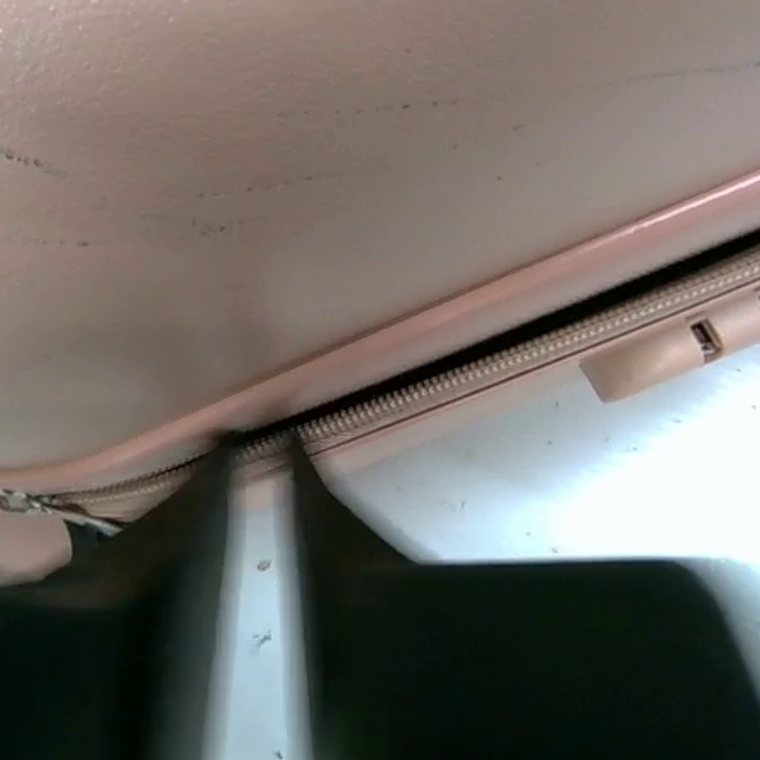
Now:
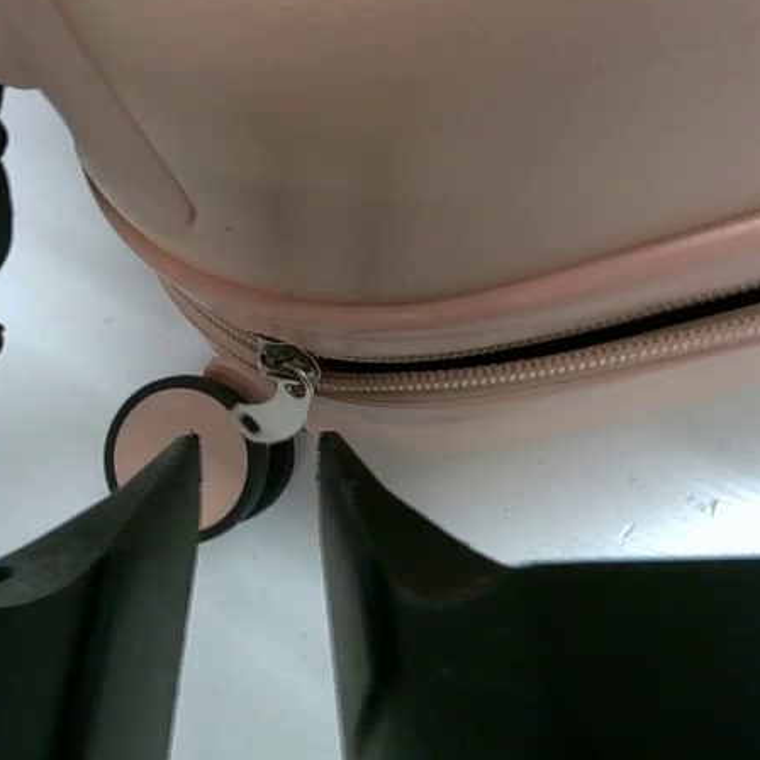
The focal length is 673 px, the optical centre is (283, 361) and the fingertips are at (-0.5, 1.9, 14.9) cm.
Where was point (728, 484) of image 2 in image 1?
[515, 499]
